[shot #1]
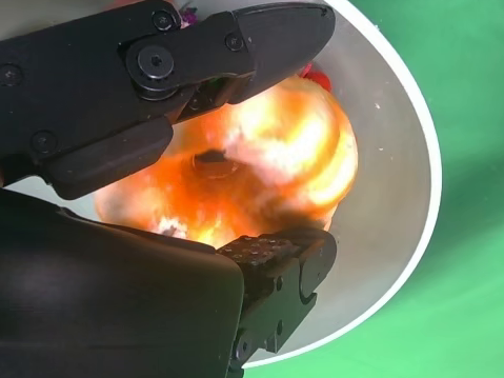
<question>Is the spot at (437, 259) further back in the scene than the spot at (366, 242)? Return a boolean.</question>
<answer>True</answer>
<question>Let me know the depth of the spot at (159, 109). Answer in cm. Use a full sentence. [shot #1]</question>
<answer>The spot at (159, 109) lies at roughly 8.1 cm from the camera.</answer>
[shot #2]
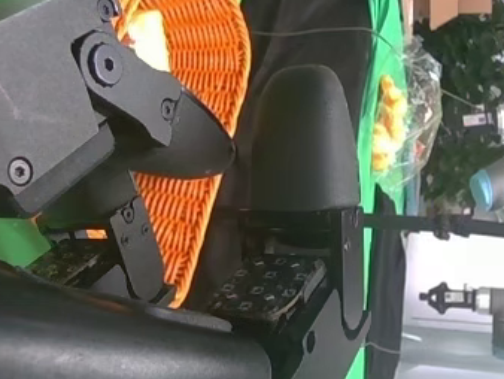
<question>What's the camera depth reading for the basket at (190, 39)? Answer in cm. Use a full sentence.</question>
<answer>By my estimate, the basket at (190, 39) is 56.3 cm from the camera.</answer>
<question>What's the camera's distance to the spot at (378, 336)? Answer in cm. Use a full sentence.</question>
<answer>Relative to the camera, the spot at (378, 336) sits at a depth of 119.3 cm.</answer>
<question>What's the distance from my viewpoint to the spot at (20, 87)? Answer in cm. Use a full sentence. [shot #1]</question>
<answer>The photo places the spot at (20, 87) at a depth of 6.7 cm.</answer>
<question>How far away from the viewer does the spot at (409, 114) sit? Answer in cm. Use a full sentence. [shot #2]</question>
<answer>The camera is separated from the spot at (409, 114) by 118.7 cm.</answer>
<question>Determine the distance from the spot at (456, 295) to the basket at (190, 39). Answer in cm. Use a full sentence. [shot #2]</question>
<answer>As the crow flies, the spot at (456, 295) to the basket at (190, 39) is 116.6 cm.</answer>
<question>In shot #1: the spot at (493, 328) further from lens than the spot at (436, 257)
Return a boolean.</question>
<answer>True</answer>
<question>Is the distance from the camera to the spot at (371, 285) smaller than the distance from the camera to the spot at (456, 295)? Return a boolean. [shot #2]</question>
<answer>True</answer>
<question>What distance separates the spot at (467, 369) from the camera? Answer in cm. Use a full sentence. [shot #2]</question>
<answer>The spot at (467, 369) has a depth from the camera of 159.0 cm.</answer>
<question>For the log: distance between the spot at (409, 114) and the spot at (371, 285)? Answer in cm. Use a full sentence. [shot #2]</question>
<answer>The straight-line distance between the spot at (409, 114) and the spot at (371, 285) is 36.0 cm.</answer>
